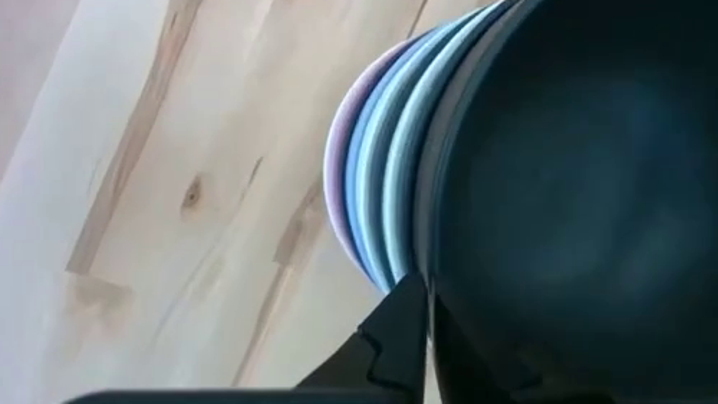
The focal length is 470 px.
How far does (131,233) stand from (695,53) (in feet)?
0.95

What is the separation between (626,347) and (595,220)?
0.05 meters

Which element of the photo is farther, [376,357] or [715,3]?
[715,3]

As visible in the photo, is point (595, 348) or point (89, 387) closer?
point (595, 348)

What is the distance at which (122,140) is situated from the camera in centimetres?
27.6

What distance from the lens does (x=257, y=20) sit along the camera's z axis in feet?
0.94

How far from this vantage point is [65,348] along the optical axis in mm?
285

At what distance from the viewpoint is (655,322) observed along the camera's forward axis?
0.16m

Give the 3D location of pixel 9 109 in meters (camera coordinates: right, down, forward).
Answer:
(-0.187, -0.049, 0.259)

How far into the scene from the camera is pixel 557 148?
161mm

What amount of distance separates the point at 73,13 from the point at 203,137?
91 millimetres

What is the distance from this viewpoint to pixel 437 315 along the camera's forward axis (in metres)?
0.09

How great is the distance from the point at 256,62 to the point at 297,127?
46 mm

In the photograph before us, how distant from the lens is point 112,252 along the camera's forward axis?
284 millimetres

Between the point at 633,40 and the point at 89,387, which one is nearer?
the point at 633,40

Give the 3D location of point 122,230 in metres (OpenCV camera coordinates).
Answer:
(-0.140, 0.017, 0.284)

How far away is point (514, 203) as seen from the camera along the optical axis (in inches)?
6.39

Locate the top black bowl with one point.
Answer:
[457,273]
